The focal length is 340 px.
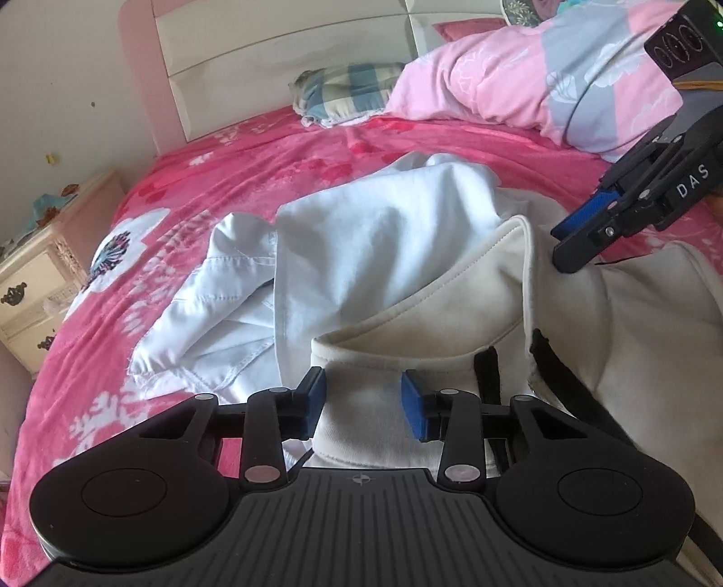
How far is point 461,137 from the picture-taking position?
0.431 meters

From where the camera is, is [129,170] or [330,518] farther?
[129,170]

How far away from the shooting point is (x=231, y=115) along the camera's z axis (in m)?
0.704

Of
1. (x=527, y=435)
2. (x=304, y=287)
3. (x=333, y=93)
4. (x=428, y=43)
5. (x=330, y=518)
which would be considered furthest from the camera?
(x=428, y=43)

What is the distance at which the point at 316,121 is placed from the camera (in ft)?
1.880

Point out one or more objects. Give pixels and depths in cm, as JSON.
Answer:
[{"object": "cream garment", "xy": [452, 316], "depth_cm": 17.8}, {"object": "white garment", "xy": [362, 235], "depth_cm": 20.9}, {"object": "checked pillow", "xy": [348, 90], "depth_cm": 55.0}]

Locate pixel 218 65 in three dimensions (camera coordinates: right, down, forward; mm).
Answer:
(-350, -565, 624)

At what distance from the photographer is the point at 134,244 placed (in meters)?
0.392

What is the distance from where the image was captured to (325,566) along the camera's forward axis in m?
0.037

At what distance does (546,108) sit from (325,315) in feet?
1.275

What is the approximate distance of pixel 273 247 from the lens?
0.199 metres

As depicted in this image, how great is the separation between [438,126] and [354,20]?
1.510ft

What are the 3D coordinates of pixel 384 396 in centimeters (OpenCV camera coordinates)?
(1.0, 4.5, 15.0)

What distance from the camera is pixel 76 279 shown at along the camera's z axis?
56.3 cm

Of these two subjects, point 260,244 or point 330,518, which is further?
point 260,244

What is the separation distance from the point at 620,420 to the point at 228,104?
2.957 feet

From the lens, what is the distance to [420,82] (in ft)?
1.524

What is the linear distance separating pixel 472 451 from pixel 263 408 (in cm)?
5.8
